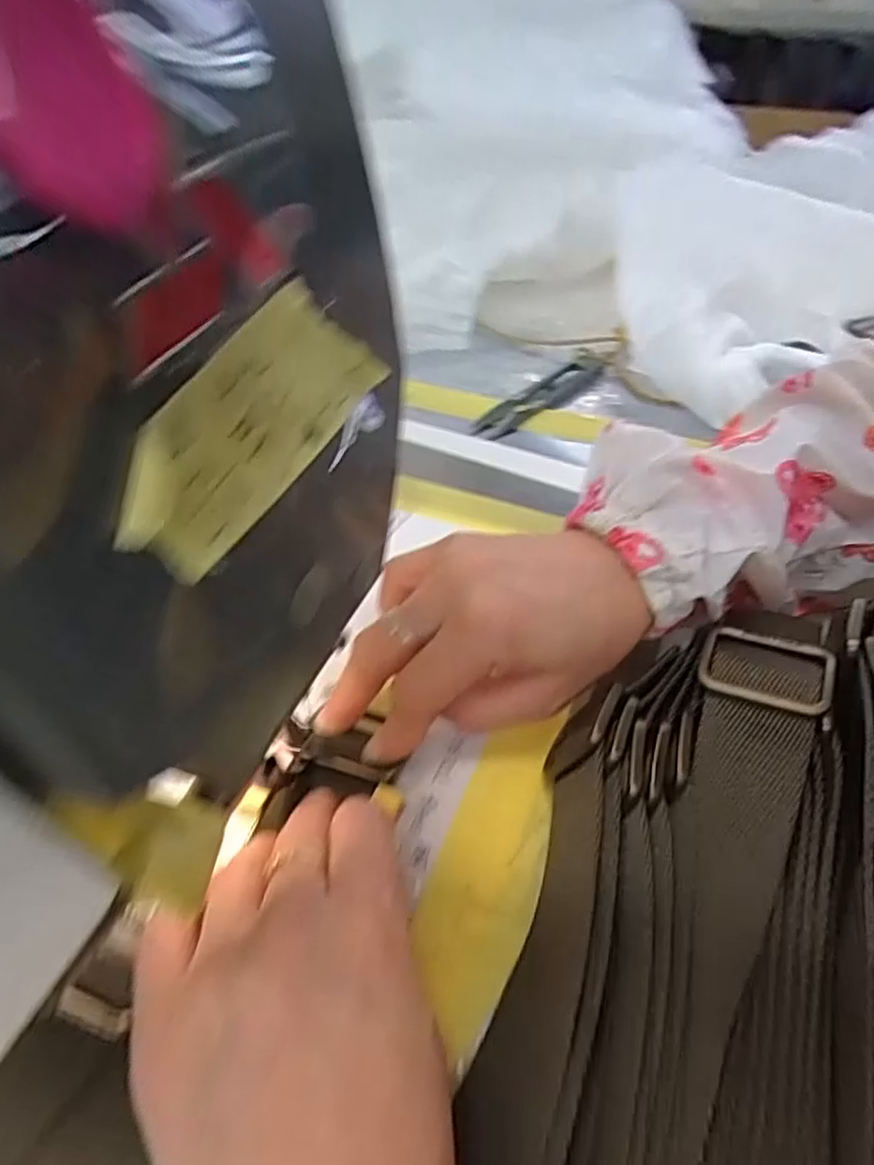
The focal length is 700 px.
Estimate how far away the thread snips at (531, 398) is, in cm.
43.9
